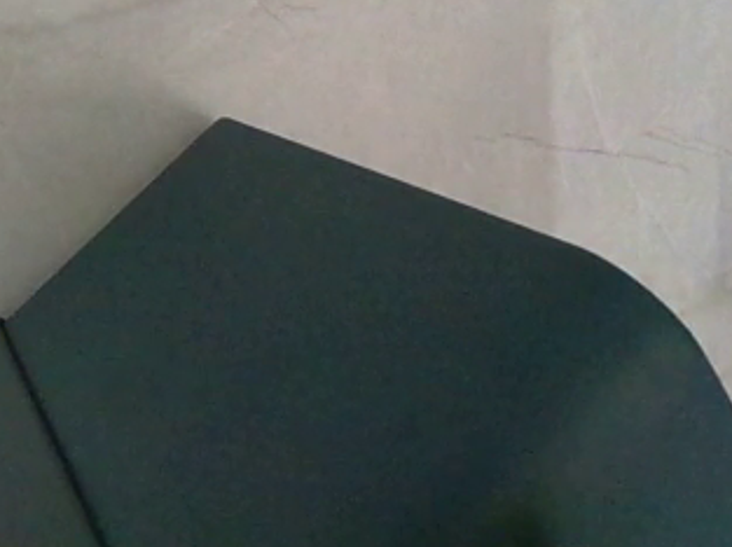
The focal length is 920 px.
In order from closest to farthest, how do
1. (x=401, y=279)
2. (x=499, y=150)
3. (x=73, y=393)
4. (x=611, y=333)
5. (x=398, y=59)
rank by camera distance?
(x=611, y=333), (x=401, y=279), (x=73, y=393), (x=398, y=59), (x=499, y=150)

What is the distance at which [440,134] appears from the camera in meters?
0.222

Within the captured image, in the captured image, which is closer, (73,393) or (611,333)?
(611,333)

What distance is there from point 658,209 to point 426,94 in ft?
0.281

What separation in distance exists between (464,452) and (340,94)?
131mm

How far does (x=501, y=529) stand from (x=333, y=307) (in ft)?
0.130

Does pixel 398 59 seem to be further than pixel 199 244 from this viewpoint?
Yes

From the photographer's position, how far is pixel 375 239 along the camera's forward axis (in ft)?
0.405

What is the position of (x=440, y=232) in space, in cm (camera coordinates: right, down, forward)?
(0.9, -0.5, 11.7)

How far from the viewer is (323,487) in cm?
9.3

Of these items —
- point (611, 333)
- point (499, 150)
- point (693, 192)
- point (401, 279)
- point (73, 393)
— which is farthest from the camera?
point (693, 192)

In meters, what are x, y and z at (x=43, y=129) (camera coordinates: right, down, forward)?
(-0.064, -0.029, 0.177)

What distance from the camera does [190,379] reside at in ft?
0.393

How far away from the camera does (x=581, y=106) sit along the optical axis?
24.0 cm

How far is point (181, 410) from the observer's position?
0.116 meters

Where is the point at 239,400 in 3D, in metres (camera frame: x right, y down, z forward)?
(-0.015, 0.015, 0.111)

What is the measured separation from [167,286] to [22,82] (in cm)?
5.9

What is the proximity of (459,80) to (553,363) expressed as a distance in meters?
0.140

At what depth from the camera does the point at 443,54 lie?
0.216m

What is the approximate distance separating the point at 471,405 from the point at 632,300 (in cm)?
2.0

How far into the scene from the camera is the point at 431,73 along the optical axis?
0.215 m

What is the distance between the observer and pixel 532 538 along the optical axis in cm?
8.7

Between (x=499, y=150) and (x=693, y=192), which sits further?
(x=693, y=192)
